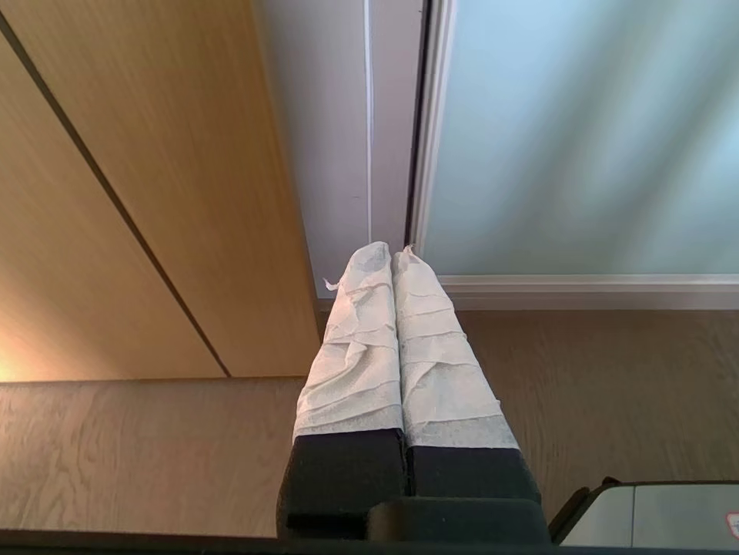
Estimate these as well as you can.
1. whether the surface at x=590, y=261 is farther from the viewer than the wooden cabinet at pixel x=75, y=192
Yep
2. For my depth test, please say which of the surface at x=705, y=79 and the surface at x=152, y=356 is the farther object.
The surface at x=152, y=356 sits farther back.
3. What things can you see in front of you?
I can see a wooden cabinet, a pale blue panel in a light frame, a wood floor, my gripper fingers, and part of a grey and black object at the lower right.
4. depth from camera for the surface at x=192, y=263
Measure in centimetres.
51.2 centimetres from the camera.
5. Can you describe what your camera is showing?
My two closed, wrapped gripper fingers point toward a narrow pale strip between a wooden cabinet on the left and a bluish framed panel on the right, above a wood floor.
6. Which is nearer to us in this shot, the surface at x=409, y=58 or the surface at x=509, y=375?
The surface at x=409, y=58 is in front.
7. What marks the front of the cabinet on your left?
Wood grain and a dark straight line
